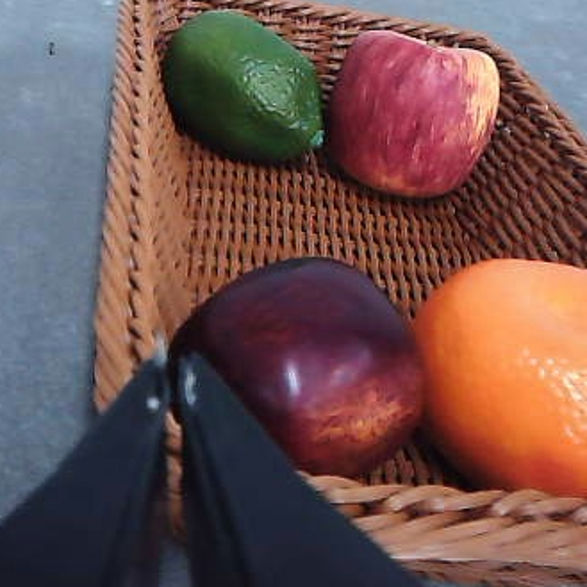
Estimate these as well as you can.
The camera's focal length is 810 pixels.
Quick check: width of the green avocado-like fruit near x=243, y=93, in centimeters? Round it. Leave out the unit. 6
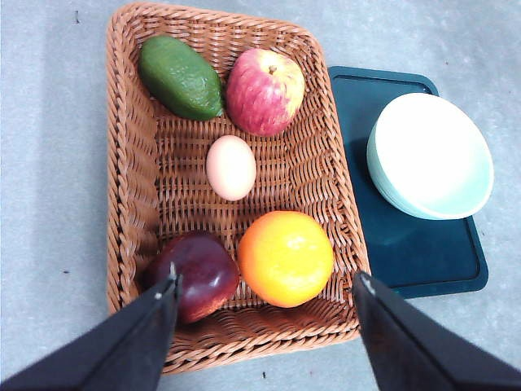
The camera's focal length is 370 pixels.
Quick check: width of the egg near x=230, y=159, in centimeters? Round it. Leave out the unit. 4
